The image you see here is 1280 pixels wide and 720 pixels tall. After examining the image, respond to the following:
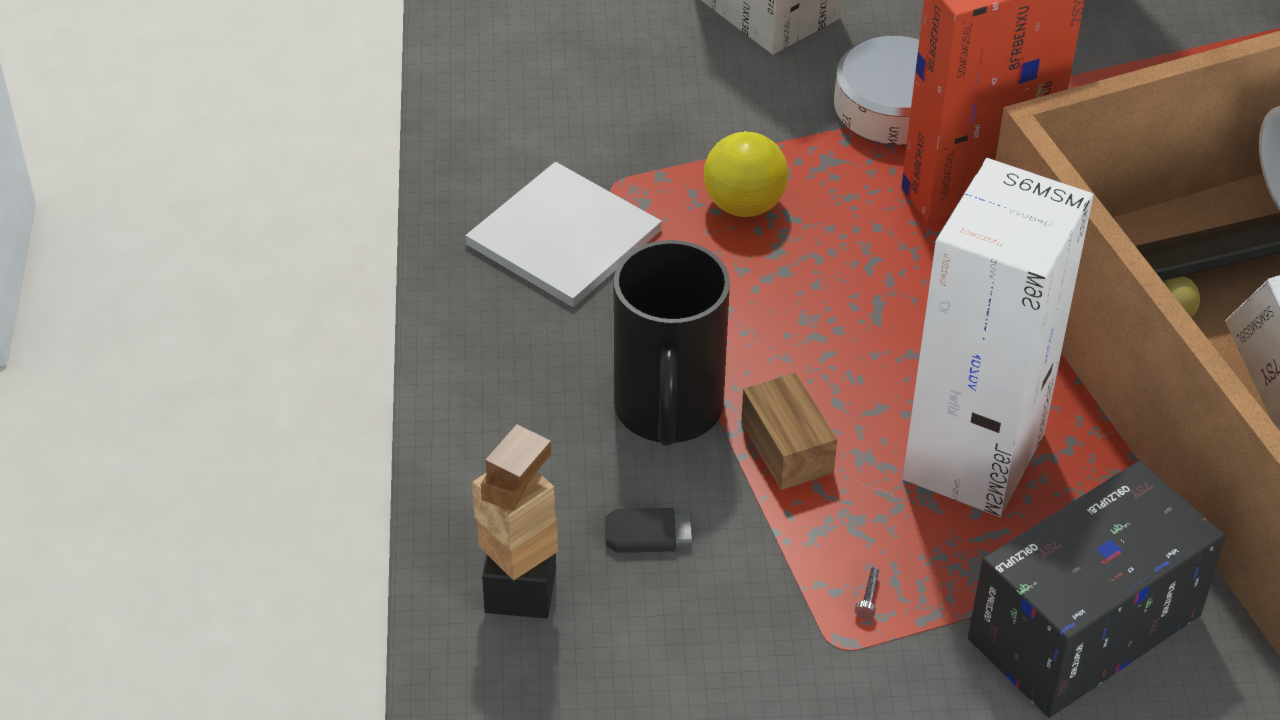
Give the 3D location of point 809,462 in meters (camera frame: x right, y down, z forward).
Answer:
(0.102, 0.062, 1.410)

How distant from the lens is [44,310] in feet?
8.549

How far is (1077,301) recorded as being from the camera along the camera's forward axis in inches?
57.26

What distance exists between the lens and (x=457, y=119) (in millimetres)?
1646

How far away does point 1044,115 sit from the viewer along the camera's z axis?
4.843 ft

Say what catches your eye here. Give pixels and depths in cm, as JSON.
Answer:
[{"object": "box", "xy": [994, 333], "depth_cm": 130.1}, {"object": "can", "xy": [877, 88], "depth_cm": 161.7}]

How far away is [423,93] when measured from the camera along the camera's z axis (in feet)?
5.461

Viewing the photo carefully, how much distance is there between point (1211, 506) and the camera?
1364 mm

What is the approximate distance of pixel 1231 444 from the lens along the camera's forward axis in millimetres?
1322

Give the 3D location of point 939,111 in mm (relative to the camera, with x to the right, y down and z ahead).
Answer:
(193, -160, 1508)

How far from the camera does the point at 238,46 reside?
2917 mm

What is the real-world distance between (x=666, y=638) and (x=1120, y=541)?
0.262 m

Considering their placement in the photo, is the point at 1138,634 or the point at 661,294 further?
the point at 661,294

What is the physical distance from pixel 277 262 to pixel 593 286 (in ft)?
3.916

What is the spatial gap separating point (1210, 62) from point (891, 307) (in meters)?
0.258

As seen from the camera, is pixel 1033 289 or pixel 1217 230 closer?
pixel 1033 289

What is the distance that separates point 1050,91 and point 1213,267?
15.7cm

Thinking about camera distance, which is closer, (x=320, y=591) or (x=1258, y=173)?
(x=1258, y=173)
